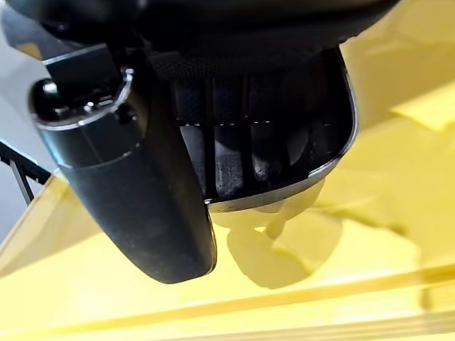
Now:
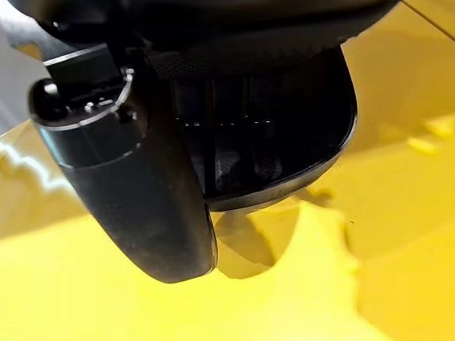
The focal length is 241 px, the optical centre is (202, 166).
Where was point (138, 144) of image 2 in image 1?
on the gripper
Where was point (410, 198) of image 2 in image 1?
out of view
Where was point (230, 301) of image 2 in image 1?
[361, 223]
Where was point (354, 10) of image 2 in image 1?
on the gripper
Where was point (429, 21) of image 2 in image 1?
out of view
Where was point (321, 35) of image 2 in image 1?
on the gripper
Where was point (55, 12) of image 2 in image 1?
on the gripper
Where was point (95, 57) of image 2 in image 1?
on the gripper
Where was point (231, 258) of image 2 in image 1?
[349, 193]
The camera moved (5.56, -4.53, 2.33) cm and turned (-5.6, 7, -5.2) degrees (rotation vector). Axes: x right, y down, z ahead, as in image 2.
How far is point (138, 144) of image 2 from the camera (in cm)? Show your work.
Same point in image 1: it moves with the camera, so can't triangulate
Depth by eye ≈ 5.4 cm
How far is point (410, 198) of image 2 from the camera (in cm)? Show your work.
Same point in image 1: out of view, so can't triangulate
Depth by eye ≈ 12.2 cm
